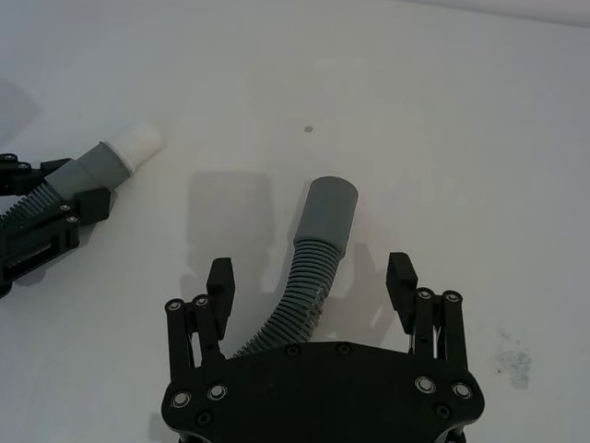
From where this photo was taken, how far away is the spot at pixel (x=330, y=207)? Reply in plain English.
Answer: The scene depth at the spot at pixel (x=330, y=207) is 17.8 cm.
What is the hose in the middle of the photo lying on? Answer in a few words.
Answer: A plain whitish surface
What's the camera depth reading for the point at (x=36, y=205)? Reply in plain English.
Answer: Seen from the camera, the point at (x=36, y=205) lies at a depth of 18.3 cm.
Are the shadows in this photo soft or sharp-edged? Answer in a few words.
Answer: Soft shadows
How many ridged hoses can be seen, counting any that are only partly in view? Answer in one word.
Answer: Two
